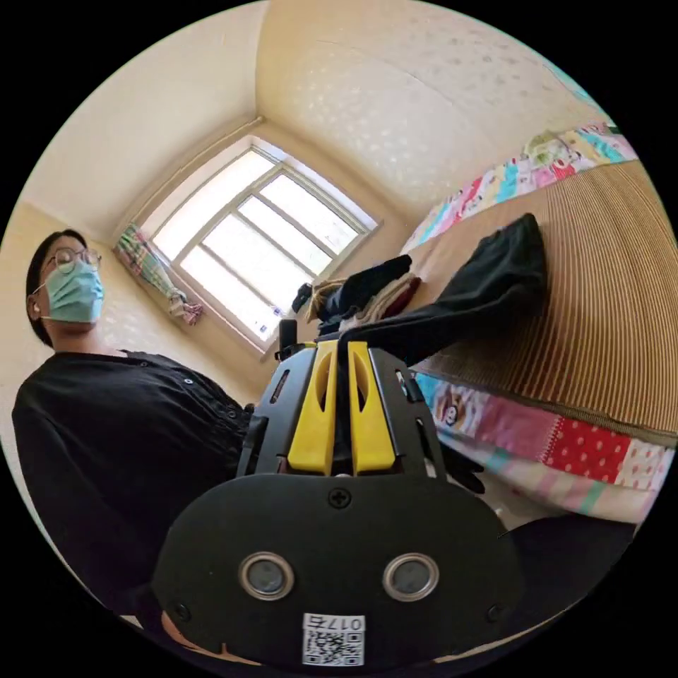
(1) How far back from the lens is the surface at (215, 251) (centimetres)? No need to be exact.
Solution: 193 cm.
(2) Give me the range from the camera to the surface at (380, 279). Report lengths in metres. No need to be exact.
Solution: Roughly 0.77 m.
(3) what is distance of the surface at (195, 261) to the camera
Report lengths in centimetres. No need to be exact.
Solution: 188 cm or so.
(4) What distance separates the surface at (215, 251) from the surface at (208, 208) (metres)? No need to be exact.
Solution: Best guess: 0.66 m.
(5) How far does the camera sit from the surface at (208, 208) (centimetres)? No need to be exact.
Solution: Approximately 182 cm.
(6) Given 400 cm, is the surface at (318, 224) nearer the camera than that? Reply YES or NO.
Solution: YES
